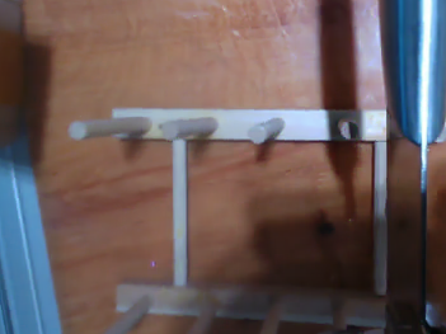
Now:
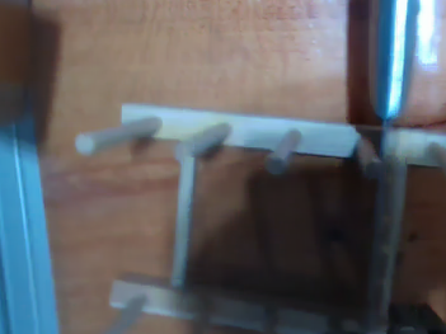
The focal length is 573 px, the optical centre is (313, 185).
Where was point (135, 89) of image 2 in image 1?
[124, 104]
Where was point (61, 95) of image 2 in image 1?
[54, 116]
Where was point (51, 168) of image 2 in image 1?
[47, 187]
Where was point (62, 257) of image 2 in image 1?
[63, 273]
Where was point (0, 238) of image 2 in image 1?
[1, 260]
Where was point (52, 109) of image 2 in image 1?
[46, 130]
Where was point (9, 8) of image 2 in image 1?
[2, 34]
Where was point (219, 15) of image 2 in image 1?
[198, 29]
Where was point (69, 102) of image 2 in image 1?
[62, 122]
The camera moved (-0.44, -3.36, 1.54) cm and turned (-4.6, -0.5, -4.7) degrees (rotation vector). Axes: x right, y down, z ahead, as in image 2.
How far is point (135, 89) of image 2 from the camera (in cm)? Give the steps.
Match in image 1: (124, 104)
Lens distortion: small
Corrected for the turn = (124, 104) rotated by (4.6, 0.5, 4.7) degrees = (136, 41)
Disparity in y = 41 - 89 = -48 px
Pixels from centre = 41 - 185 = -144 px
Depth = (focal length * move down - pixels from centre * move ahead) / disparity = (573 * (-3.36) - (-144) * 1.54) / (-48) = (-1925.28 - (-221.76)) / (-48) = -1703.52 / (-48) = 35.5 cm
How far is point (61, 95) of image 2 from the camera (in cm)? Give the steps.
Match in image 1: (54, 116)
Lens distortion: small
Corrected for the turn = (54, 116) rotated by (4.6, 0.5, 4.7) degrees = (65, 48)
Disparity in y = 48 - 95 = -47 px
Pixels from centre = 48 - 185 = -137 px
Depth = (focal length * move down - pixels from centre * move ahead) / disparity = (573 * (-3.36) - (-137) * 1.54) / (-47) = (-1925.28 - (-210.98)) / (-47) = -1714.3 / (-47) = 36.5 cm
